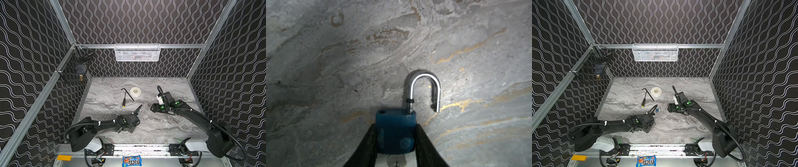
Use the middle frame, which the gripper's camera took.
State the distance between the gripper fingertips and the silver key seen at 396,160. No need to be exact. ~3 cm
